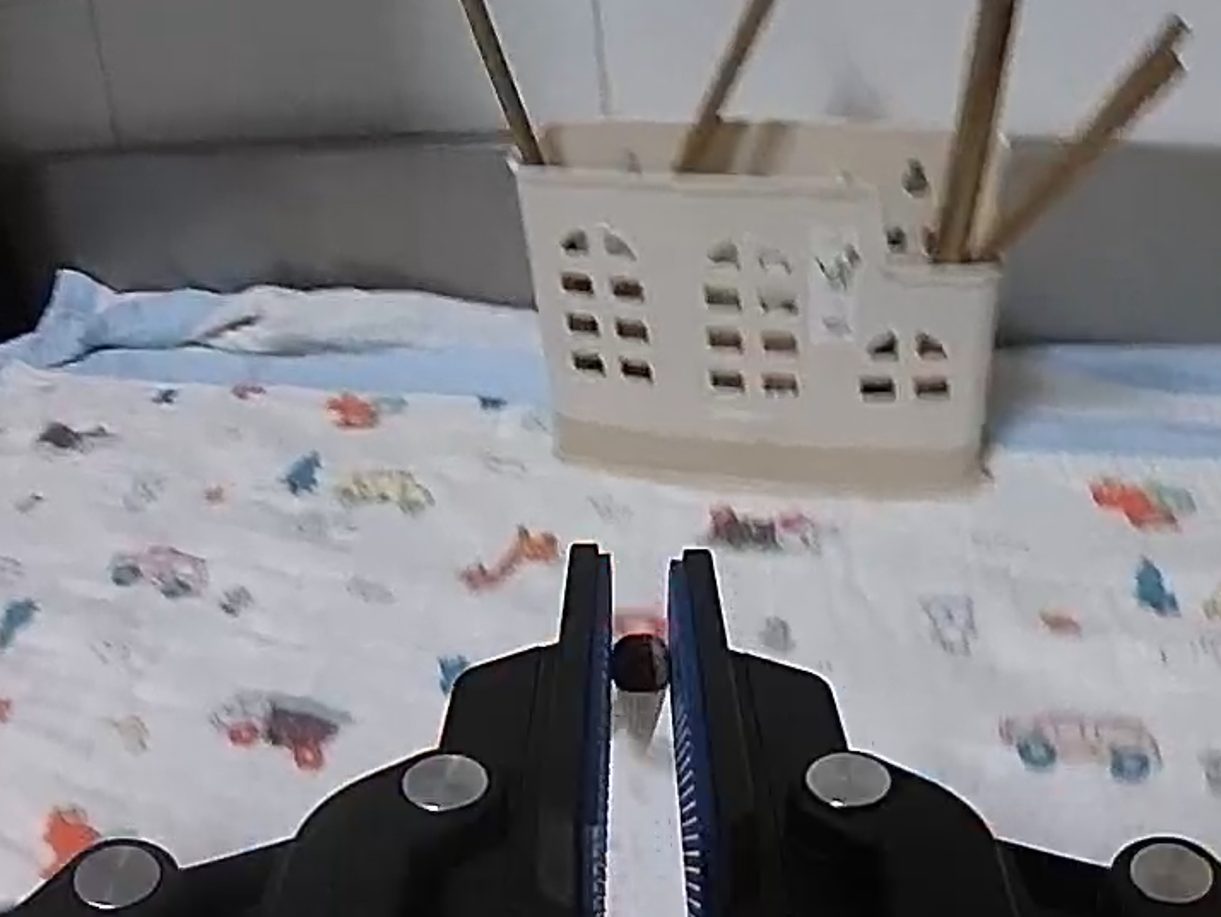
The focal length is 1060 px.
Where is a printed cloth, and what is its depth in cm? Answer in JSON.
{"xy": [147, 608], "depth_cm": 40.5}
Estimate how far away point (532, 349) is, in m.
0.553
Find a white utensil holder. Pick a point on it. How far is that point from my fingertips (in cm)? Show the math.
Where the fingertips would meet: pixel (633, 607), depth ≈ 12.9 cm
White utensil holder: pixel (756, 315), depth ≈ 41.2 cm
Ahead = object depth − fingertip depth = 41.2 − 12.9 = 28.3 cm
Right of the fingertips ≈ 5.1 cm
Down from the fingertips ≈ -3.7 cm
Total distance = √(ahead² + right² + down²) = √(28.3² + 5.1² + (-3.7)²) = 29.0 cm
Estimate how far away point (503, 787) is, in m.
0.078
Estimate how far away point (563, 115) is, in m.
0.549
